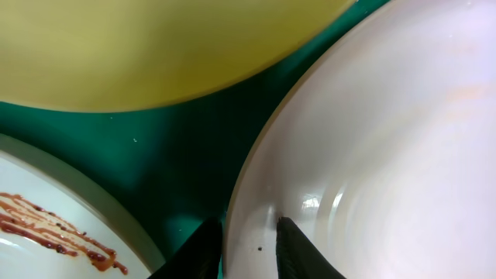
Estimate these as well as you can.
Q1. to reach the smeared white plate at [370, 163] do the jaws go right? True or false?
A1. True.

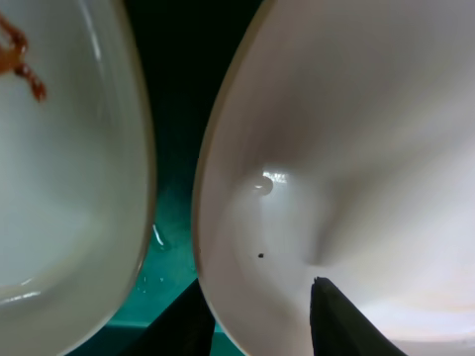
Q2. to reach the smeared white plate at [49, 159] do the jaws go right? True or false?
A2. False.

